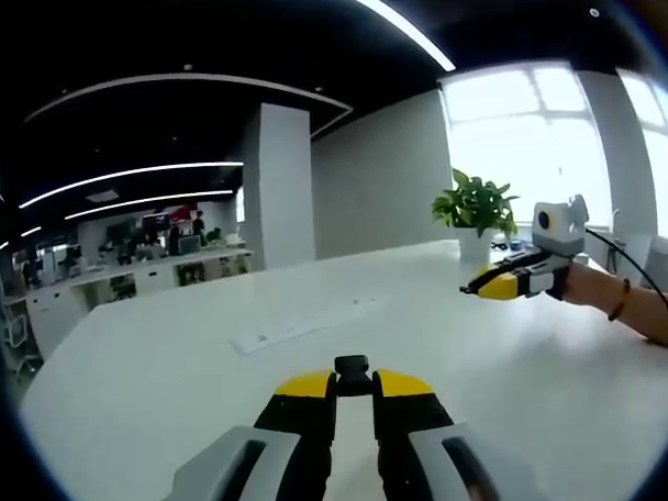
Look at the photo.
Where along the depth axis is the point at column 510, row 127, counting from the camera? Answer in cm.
148.2 centimetres
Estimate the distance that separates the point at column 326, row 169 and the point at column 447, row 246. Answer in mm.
2732 millimetres
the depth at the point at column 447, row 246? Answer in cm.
115.4 centimetres
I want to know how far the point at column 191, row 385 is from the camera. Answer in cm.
18.0 centimetres
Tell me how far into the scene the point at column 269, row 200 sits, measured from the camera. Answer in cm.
259.9 centimetres
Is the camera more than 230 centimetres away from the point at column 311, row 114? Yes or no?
yes
